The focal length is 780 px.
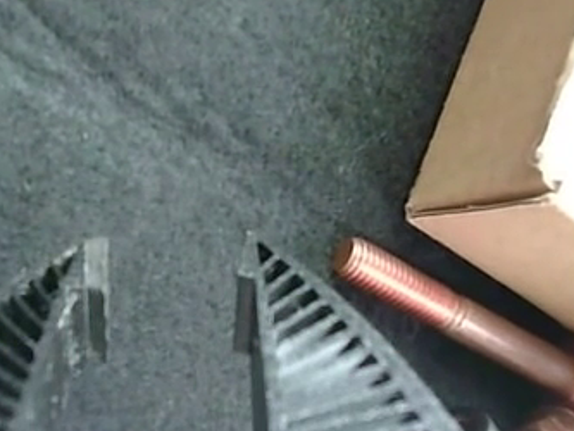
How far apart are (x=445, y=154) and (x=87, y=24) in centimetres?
8.5

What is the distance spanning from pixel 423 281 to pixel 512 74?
0.159ft

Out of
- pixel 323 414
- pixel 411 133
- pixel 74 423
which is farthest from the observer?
pixel 411 133

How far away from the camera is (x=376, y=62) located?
0.185m

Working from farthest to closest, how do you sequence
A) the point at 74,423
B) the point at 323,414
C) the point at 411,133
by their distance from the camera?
1. the point at 411,133
2. the point at 74,423
3. the point at 323,414

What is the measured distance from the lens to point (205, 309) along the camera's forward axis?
0.154m

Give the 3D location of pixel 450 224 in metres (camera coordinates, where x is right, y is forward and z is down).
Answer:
(0.035, 0.173, 0.002)

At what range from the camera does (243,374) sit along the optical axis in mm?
156

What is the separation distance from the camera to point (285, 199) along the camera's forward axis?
16.7 cm

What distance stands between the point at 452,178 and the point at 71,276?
0.303ft

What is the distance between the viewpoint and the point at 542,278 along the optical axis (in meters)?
0.177

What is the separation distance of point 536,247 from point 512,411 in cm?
4.2

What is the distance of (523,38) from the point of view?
0.585 feet

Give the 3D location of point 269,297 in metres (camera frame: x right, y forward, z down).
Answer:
(-0.003, 0.117, 0.012)

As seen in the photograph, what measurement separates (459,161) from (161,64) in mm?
68

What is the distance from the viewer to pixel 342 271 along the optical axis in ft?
0.546

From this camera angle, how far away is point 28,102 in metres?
0.145

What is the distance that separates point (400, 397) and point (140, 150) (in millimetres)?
78

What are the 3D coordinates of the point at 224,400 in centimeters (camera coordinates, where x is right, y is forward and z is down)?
(-1.2, 15.3, 3.6)

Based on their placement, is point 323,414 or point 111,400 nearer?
point 323,414

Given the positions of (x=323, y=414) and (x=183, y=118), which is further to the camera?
(x=183, y=118)

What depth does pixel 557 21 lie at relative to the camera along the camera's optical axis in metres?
0.169

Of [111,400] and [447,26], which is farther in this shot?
[447,26]
